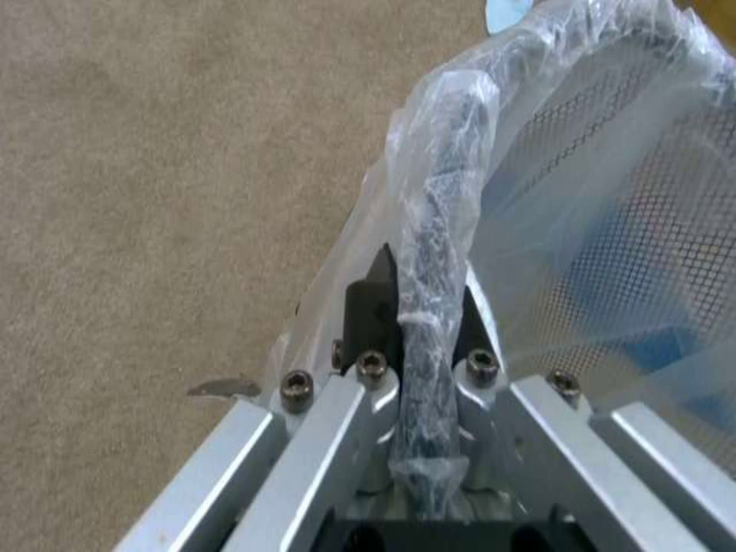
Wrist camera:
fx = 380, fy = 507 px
The bin at (613, 231) — depth?
Options: 19.8 centimetres | 10.7 centimetres
-> 19.8 centimetres
How far into the scene is pixel (261, 171), counting from the camera?
Options: 22.3 centimetres | 45.9 centimetres | 5.3 centimetres | 10.8 centimetres
-> 45.9 centimetres
Camera-to-pixel (228, 390) range?
Options: 36.8 centimetres | 52.0 centimetres | 103.6 centimetres | 73.4 centimetres
-> 36.8 centimetres
